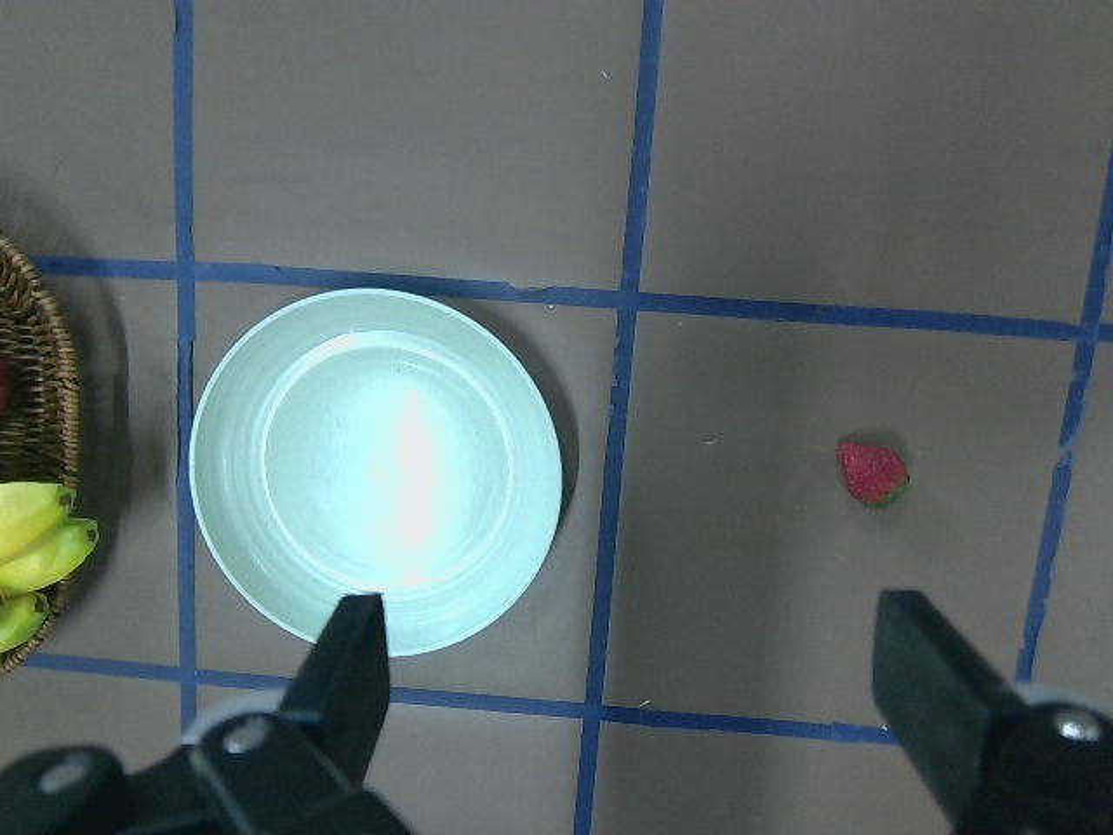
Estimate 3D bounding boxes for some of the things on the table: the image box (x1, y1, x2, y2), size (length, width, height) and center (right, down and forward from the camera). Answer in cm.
red strawberry: [836, 440, 910, 508]; [3.1, 3.0, 2.9]; [16.3, 2.8, 42.0] cm

